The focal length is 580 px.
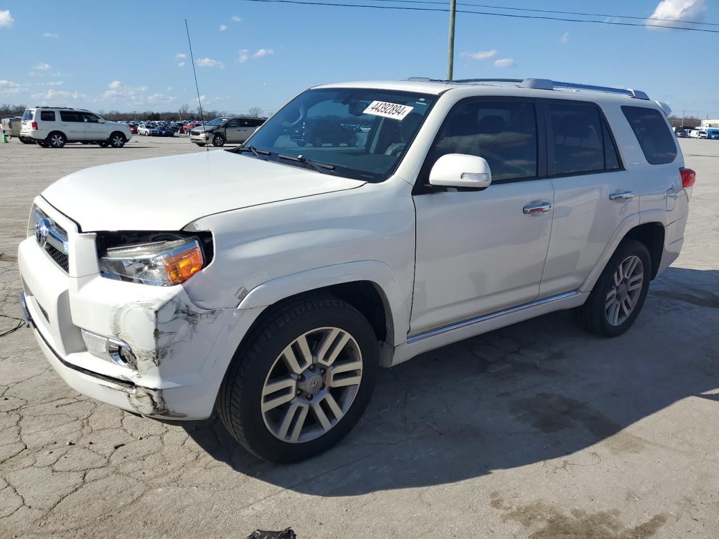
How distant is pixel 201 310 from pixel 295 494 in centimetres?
100

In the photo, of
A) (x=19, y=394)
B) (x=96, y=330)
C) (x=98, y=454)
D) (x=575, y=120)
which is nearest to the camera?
(x=96, y=330)

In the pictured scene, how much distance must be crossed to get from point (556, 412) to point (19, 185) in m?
12.4

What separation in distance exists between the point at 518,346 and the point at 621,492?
71.1 inches

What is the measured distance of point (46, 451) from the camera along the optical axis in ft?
9.53

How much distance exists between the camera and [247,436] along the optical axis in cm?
264

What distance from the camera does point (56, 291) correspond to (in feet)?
8.23

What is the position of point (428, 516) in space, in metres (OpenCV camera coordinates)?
(0.31, 1.09, 2.55)

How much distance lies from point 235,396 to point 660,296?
16.3ft

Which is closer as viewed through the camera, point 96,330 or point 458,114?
point 96,330

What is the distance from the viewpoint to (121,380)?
95.3 inches

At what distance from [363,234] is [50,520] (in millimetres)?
1835

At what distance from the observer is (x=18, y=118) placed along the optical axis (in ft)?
121

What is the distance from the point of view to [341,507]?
260 cm

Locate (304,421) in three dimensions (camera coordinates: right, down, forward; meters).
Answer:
(-0.28, 0.77, 2.92)

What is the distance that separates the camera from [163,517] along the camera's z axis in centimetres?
249

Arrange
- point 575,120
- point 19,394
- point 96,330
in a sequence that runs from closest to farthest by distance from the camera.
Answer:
point 96,330 < point 19,394 < point 575,120

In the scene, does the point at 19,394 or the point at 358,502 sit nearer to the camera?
the point at 358,502

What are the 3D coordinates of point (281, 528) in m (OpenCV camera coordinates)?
(-0.33, 1.09, 2.45)

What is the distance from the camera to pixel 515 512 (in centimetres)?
261

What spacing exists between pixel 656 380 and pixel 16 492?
3908mm

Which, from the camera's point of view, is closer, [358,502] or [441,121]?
[358,502]

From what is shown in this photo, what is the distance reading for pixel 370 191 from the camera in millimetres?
2896
